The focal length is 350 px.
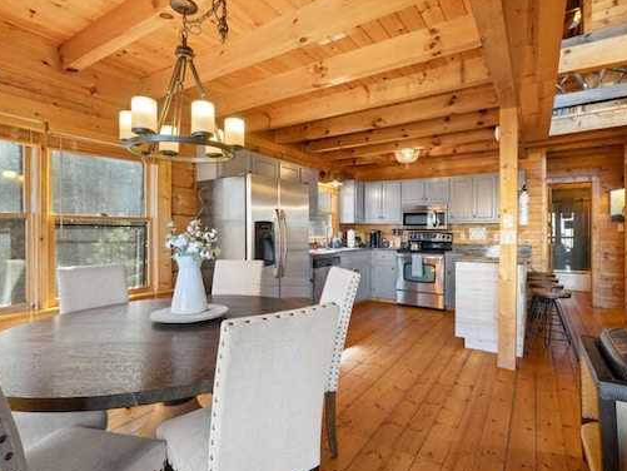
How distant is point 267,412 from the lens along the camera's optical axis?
108 centimetres

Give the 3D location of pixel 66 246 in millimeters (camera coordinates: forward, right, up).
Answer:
(2830, -1928, -82)

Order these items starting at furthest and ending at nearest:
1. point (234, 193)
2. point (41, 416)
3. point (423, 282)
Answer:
point (423, 282) → point (234, 193) → point (41, 416)

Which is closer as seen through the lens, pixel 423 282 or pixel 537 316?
pixel 537 316

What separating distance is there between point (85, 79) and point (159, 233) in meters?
1.38

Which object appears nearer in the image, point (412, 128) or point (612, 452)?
point (612, 452)

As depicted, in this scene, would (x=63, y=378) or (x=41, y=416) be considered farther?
(x=41, y=416)

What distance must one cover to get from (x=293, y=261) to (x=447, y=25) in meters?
2.62

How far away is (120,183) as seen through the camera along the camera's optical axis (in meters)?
3.19

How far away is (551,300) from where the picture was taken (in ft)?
11.2

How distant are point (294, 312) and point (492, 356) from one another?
3049mm

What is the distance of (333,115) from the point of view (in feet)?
12.6

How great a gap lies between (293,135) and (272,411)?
154 inches

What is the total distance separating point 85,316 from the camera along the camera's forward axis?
6.33ft

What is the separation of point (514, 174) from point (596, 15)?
3197 millimetres

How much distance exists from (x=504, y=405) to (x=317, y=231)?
4107 millimetres

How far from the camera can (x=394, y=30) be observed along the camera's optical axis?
2367 millimetres

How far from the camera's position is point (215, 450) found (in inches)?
40.5

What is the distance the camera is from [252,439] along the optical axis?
3.52ft

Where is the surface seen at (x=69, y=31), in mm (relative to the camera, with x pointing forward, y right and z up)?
(2517, -1700, 1426)

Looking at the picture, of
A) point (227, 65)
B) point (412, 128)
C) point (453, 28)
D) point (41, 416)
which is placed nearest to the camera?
point (41, 416)

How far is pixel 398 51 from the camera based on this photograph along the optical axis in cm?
234

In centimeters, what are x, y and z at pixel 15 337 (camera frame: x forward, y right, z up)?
(156, -128, -44)
